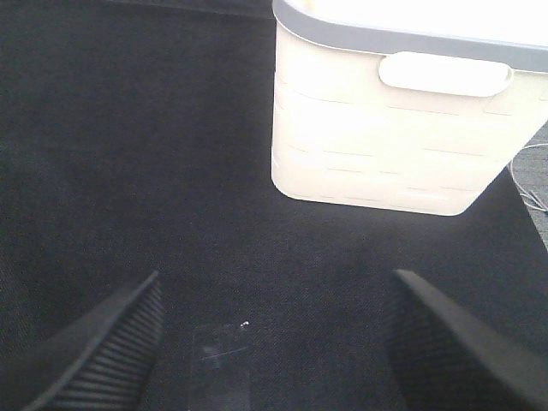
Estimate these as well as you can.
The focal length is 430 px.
Question: Estimate how far from the lens the spot at pixel <455, 99> is. Give it in metres.
Answer: approximately 0.334 meters

Question: Work out how far the spot at pixel <324, 294> is from the camera's viewpoint. Give it in metres.
Answer: approximately 0.392 meters

Question: In terms of depth, which comes first from the camera: the spot at pixel <112, 217> or the spot at pixel <292, 394>?
Answer: the spot at pixel <292, 394>

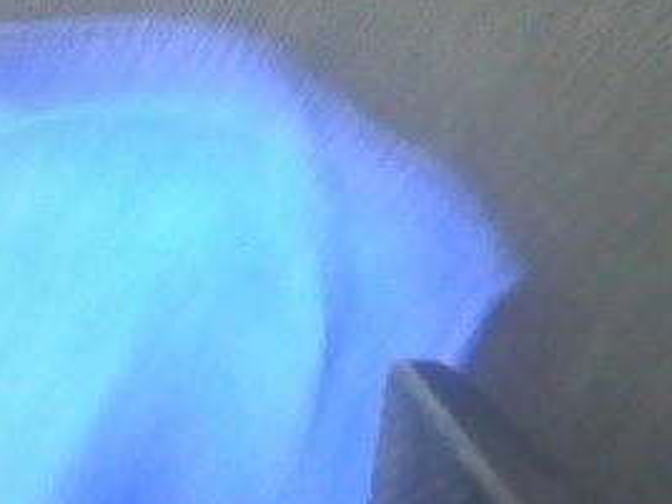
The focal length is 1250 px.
Question: Estimate how far from the lens the spot at pixel <91, 124> is. Give it in metres.
Answer: approximately 0.186 meters

Question: Work out how far the spot at pixel <575, 216> is from the camera's viewpoint. Give it in metres.
Answer: approximately 0.198 meters

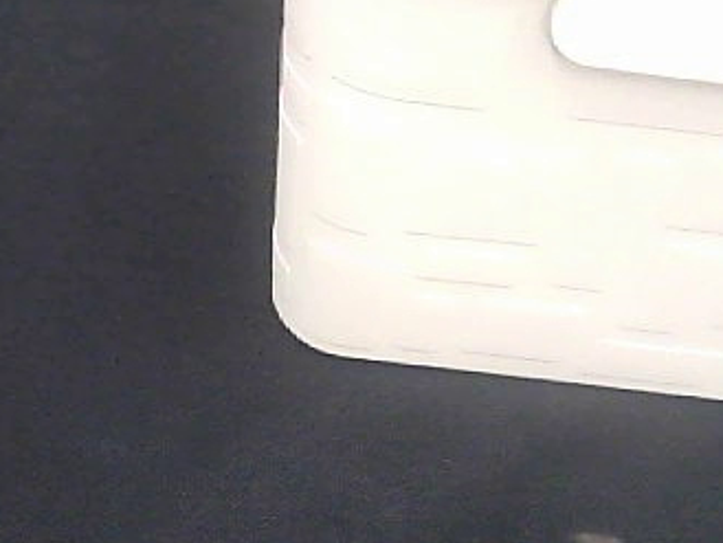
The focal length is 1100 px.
Question: Estimate how far from the lens the spot at pixel <370, 291> is. Give it in metres.
Answer: approximately 0.424 meters

Question: Work out how far the spot at pixel <642, 58> is from the camera's viewpoint. Give it in metres.
Answer: approximately 0.331 meters

